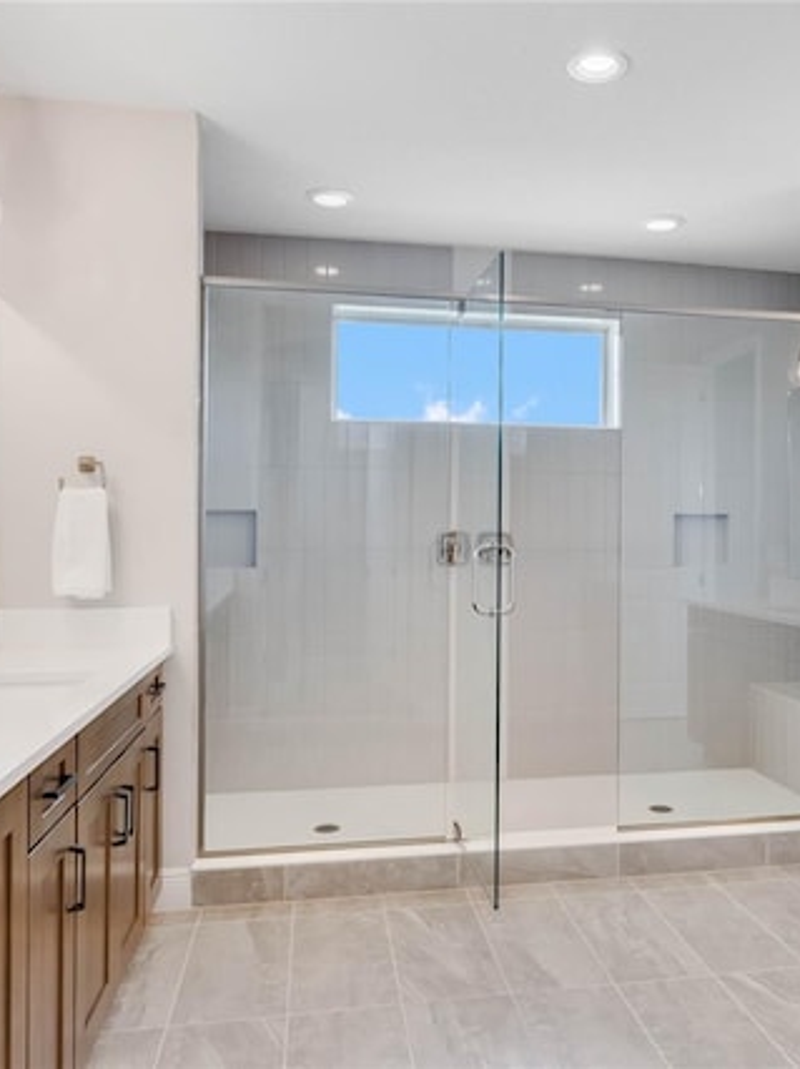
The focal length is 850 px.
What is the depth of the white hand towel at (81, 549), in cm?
263.9
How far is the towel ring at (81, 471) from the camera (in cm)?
273.4
